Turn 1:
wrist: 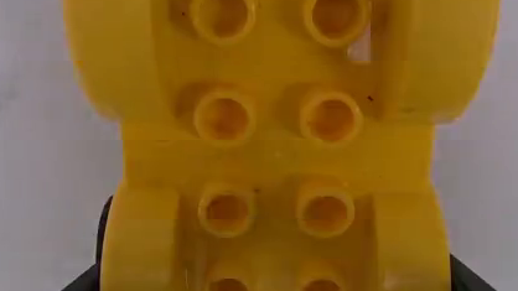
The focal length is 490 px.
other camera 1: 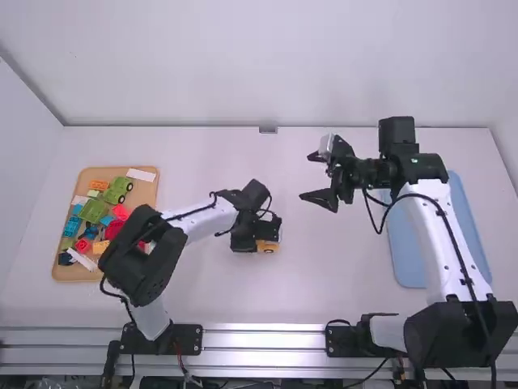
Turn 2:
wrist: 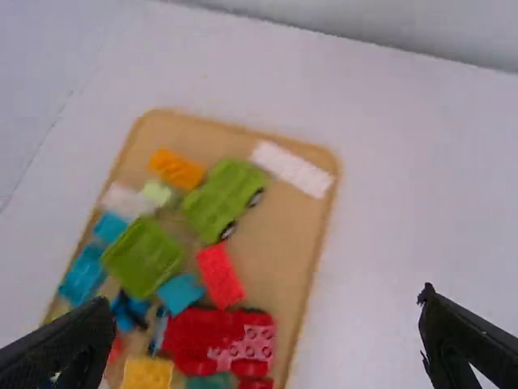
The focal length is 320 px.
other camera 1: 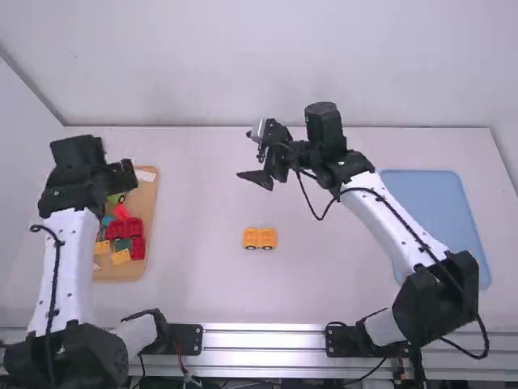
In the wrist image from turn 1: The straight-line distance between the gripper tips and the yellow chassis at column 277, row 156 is 1.2 inches.
